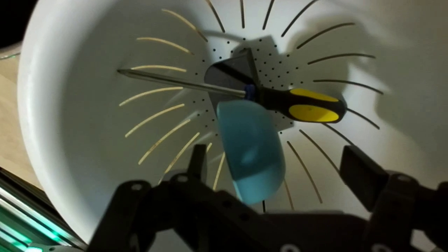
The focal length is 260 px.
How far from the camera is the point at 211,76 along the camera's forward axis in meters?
0.228

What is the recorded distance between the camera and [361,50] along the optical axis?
0.626ft

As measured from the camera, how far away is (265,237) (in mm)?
73

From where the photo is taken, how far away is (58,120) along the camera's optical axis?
15.2cm

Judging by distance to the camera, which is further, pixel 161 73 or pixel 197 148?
pixel 161 73

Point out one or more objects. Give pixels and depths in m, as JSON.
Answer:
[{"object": "blue measuring spoon", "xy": [252, 150], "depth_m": 0.138}, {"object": "screwdriver", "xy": [311, 105], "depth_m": 0.215}, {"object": "white colander", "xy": [52, 91], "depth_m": 0.145}]

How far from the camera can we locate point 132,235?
83 mm

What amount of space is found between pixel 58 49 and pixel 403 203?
0.579ft

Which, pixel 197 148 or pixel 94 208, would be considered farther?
pixel 94 208

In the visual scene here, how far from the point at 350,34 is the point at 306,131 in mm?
113

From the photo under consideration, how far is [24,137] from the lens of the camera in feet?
0.493

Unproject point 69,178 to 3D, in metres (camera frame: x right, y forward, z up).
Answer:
(-0.102, 0.166, -0.033)

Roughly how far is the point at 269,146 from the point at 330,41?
12.2 centimetres

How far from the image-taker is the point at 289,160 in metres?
0.281

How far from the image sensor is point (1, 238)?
482 millimetres

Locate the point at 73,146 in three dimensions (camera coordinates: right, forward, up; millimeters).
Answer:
(-98, 165, -13)

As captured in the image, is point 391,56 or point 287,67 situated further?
point 287,67

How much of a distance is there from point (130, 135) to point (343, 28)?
0.189 meters
